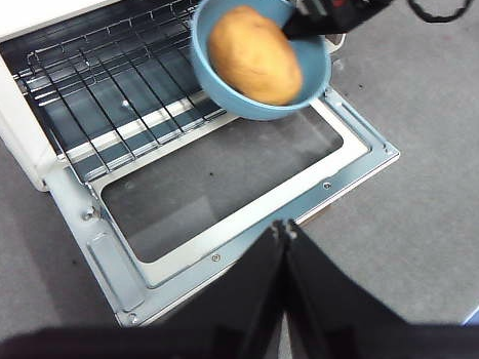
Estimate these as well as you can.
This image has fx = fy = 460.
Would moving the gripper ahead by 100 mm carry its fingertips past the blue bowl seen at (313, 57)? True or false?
False.
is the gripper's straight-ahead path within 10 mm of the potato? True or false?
False.
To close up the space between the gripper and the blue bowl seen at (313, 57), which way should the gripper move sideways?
right
